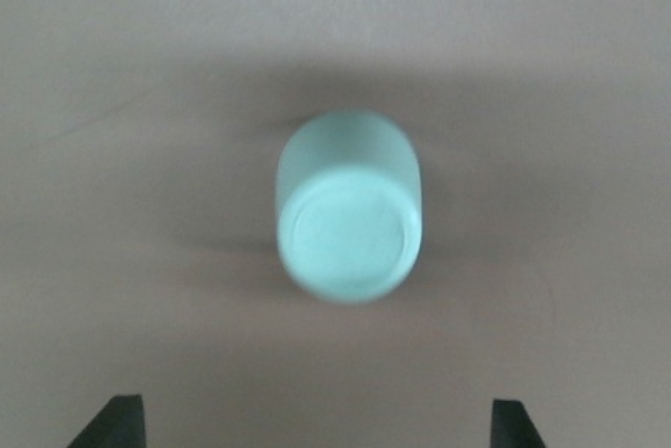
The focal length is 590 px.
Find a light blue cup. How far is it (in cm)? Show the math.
Location: (347, 189)
Edge pixels: (277, 209), (420, 204)
Size in the image = √((420 − 277)² + (209 − 204)²) = 143 px
Real size ≈ 5.7 cm
Distance = focal length × real size ÷ size in the image = 590 × 5.7 ÷ 143 = 23.5 cm
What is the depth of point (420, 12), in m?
0.288
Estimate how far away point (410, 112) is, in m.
0.302
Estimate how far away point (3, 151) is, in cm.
29.8
